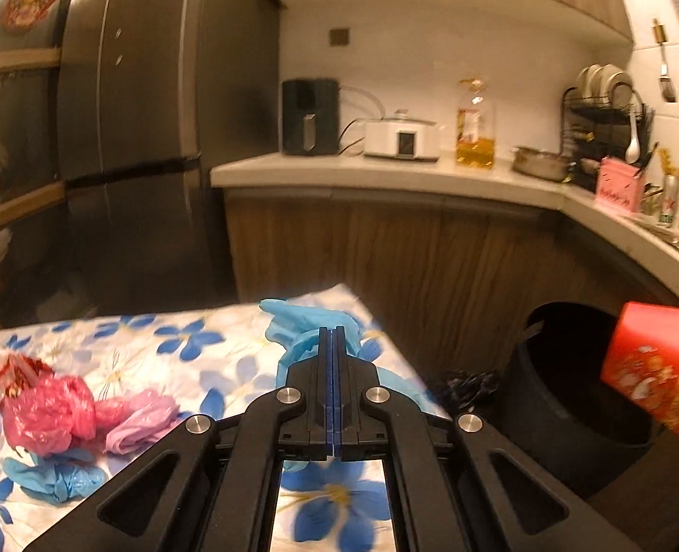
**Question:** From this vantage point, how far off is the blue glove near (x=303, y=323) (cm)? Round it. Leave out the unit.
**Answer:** 16

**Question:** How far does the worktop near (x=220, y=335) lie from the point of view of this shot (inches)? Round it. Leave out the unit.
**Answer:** 14

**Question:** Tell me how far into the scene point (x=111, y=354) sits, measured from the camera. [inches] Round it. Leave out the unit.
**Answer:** 11

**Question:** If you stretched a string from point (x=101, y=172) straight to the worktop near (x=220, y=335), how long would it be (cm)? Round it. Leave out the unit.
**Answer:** 78

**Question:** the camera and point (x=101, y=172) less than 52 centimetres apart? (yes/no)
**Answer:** No

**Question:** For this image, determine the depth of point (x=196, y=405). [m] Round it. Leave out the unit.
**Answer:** 0.24

